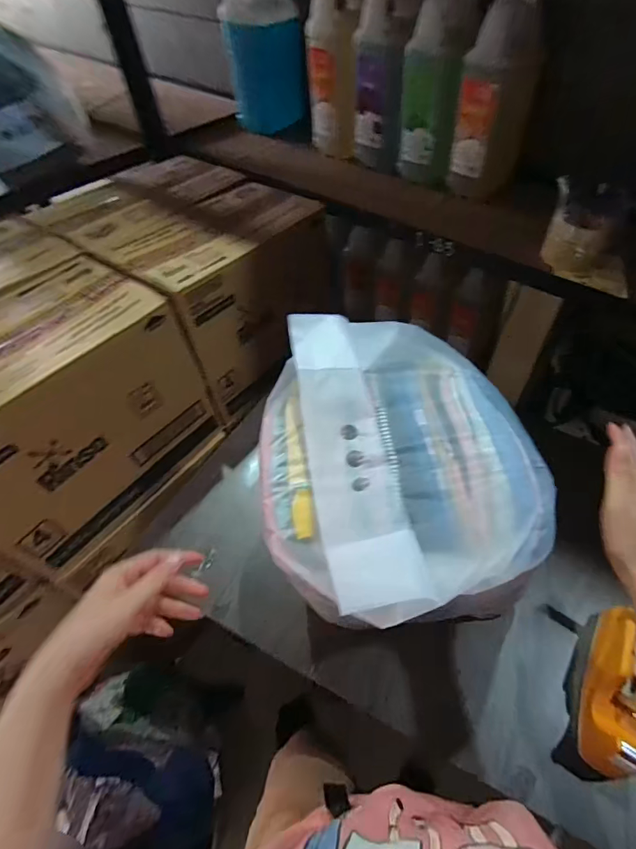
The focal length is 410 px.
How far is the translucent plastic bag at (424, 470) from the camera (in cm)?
43.5
